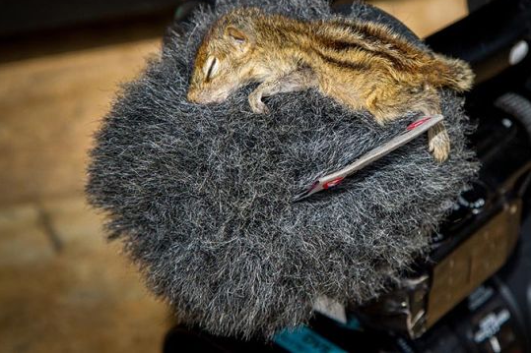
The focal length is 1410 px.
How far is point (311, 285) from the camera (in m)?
0.371
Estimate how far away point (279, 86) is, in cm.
38.1
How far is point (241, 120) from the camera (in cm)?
37.1
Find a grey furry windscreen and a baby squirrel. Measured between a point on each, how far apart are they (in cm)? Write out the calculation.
Grey furry windscreen: at (253, 180), depth ≈ 36.2 cm
Baby squirrel: at (325, 67), depth ≈ 38.7 cm
Gap across the image ≈ 3.5 cm
Depth gap = 38.7 − 36.2 = 2.5 cm
Straight-line distance = √(gap across the image² + depth gap²) = √(3.5² + 2.5²) = 4.3 cm
